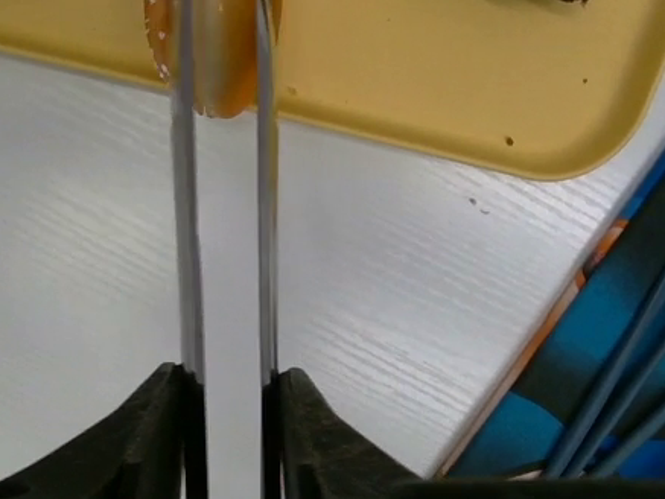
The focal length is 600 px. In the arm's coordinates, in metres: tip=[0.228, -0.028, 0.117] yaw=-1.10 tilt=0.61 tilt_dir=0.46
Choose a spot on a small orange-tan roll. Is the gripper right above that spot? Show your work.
Small orange-tan roll: pixel (225, 23)
Where the gripper would land: (242, 277)
Offset right in the image ~ -0.002 m
Offset up in the image ~ 0.087 m
Image right, in the arm's axes = (cos(yaw), sin(yaw)) = (cos(-1.10), sin(-1.10)) = (0.454, -0.891)
Image up, in the arm's axes = (-sin(yaw), cos(yaw)) = (0.891, 0.454)
Move = offset right * image right + offset up * image up = -0.002 * (0.454, -0.891) + 0.087 * (0.891, 0.454) = (0.077, 0.041) m
Target = tip + move = (0.228, -0.028) + (0.077, 0.041) = (0.305, 0.013) m
Distance to move = sqrt(0.077**2 + 0.041**2) = 0.087 m
Lined up (within 0.02 m)? 0.087 >= 0.02, so no
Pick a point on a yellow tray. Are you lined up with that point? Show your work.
Yellow tray: pixel (400, 54)
Where the gripper would land: (242, 277)
Offset right in the image ~ 0.062 m
Offset up in the image ~ 0.086 m
Image right, in the arm's axes = (cos(yaw), sin(yaw)) = (cos(-1.10), sin(-1.10)) = (0.454, -0.891)
Image up, in the arm's axes = (-sin(yaw), cos(yaw)) = (0.891, 0.454)
Move = offset right * image right + offset up * image up = 0.062 * (0.454, -0.891) + 0.086 * (0.891, 0.454) = (0.105, -0.016) m
Target = tip + move = (0.228, -0.028) + (0.105, -0.016) = (0.333, -0.044) m
Distance to move = sqrt(0.105**2 + (-0.016)**2) = 0.106 m
Lined up (within 0.02 m)? 0.106 >= 0.02, so no
